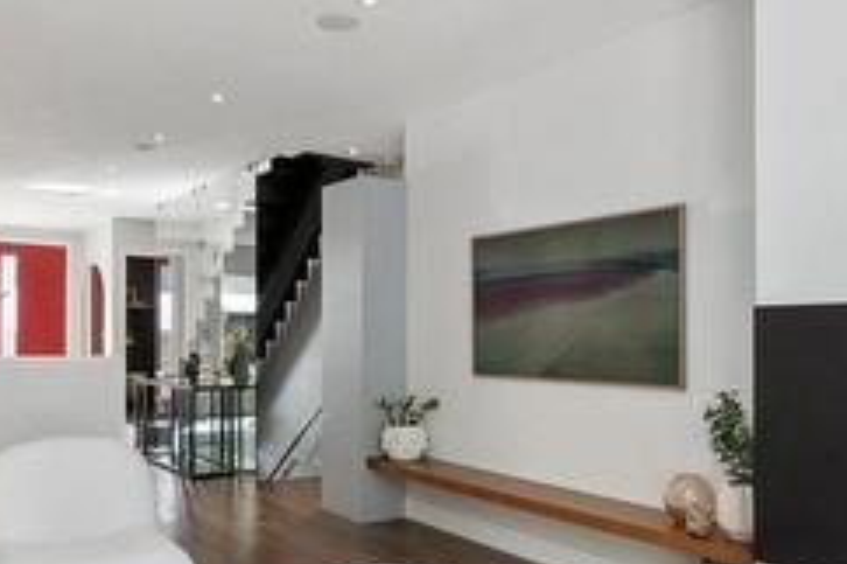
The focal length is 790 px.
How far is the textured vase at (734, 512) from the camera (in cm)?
324.4
